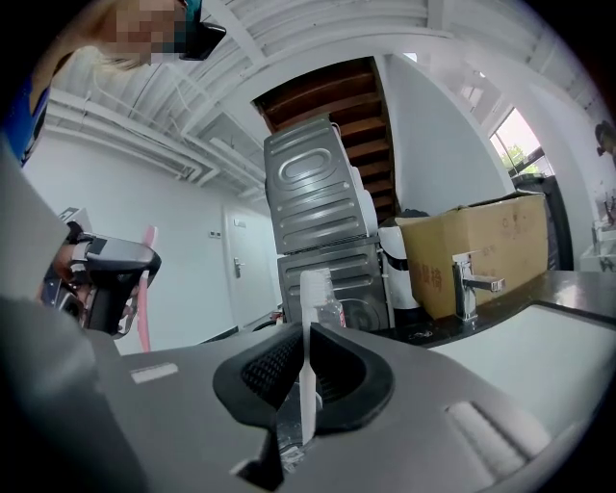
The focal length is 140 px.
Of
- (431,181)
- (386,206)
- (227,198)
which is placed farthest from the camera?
(227,198)

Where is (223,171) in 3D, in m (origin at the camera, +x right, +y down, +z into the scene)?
(-1.367, -1.305, 2.051)

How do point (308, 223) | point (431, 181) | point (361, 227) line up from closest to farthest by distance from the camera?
point (361, 227), point (308, 223), point (431, 181)

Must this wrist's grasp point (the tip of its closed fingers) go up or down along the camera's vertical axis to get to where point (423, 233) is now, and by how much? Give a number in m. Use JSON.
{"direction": "up", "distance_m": 0.123}

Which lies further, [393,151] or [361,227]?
[393,151]

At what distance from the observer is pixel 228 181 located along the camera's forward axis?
235.6cm

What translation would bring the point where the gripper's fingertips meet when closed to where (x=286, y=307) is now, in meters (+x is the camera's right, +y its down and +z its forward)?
(-0.104, 0.255, 0.654)

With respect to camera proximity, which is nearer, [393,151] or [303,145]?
[303,145]

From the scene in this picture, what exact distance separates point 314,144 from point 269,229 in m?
2.870

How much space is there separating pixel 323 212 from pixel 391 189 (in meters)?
1.772

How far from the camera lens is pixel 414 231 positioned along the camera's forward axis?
0.585 meters

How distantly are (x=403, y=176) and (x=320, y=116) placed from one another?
4.691ft

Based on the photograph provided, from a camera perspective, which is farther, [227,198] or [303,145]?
[227,198]

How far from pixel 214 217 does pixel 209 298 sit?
1256mm

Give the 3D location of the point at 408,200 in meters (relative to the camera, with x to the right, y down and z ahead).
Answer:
(1.347, -0.665, 1.652)

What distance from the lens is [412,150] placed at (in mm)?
1144

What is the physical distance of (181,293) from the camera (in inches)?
57.21

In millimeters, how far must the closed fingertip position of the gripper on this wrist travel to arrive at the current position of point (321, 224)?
630

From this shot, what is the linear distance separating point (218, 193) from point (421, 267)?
2.837m

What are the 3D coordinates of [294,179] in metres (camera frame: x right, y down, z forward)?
(-0.071, -0.402, 0.773)

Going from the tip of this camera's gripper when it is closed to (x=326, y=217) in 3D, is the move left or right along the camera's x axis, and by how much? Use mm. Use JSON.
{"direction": "right", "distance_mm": 105}

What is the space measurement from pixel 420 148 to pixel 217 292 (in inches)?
118.92

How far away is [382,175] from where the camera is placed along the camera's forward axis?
1.792 meters

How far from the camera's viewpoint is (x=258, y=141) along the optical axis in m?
1.507

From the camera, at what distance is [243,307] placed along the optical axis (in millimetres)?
2333

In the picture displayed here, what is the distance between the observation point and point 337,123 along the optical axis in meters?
1.346

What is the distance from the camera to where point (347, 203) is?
0.664 m
